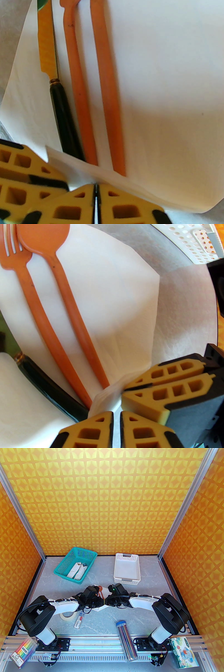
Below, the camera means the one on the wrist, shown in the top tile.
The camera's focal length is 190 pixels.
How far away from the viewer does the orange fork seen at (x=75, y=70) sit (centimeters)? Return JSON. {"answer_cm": 11.3}
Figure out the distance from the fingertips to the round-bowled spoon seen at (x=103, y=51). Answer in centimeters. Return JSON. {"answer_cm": 7.1}
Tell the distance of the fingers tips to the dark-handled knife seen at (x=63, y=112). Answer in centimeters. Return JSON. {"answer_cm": 5.3}
